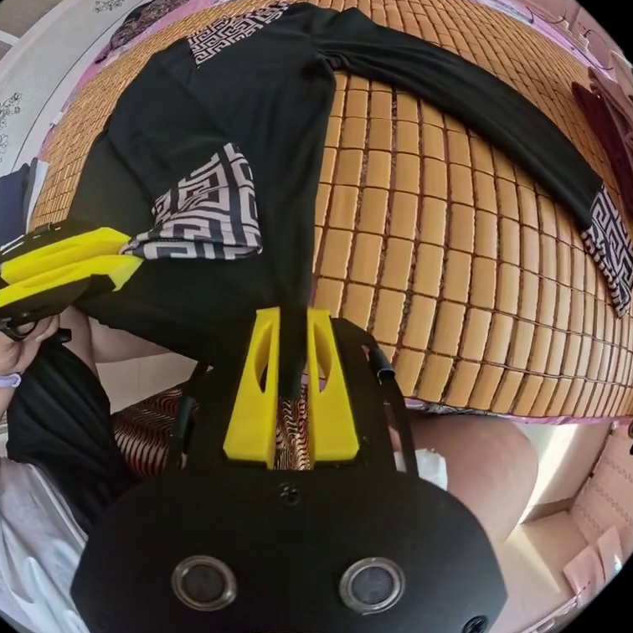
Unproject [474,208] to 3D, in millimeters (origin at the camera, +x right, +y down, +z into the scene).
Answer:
(140, -91, 168)

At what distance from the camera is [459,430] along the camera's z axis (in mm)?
181

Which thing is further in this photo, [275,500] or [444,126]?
[444,126]

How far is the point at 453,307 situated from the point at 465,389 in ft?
0.23

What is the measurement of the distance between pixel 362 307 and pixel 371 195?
0.10 meters

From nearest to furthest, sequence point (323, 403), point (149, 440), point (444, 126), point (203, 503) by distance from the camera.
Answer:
1. point (203, 503)
2. point (323, 403)
3. point (444, 126)
4. point (149, 440)

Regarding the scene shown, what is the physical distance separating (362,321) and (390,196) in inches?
4.26

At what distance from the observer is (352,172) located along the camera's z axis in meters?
0.18

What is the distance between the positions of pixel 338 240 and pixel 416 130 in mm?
139

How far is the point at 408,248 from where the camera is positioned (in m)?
0.18

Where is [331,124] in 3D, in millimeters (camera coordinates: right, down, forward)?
(19, -189, 187)

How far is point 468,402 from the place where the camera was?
0.575 ft

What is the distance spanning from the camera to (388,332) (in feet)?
0.59

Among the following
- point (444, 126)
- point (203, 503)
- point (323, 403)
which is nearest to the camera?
point (203, 503)

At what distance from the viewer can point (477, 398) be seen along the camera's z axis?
0.566ft

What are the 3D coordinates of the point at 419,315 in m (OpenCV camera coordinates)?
(0.082, -0.001, 0.177)

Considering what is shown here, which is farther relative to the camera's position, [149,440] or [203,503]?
[149,440]

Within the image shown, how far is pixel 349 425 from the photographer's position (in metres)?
0.07

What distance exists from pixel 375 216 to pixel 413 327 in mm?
95

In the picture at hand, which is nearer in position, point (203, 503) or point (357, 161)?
point (203, 503)

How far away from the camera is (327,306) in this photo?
188mm

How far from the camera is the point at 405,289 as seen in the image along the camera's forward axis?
0.585 ft

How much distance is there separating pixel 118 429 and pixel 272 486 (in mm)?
421
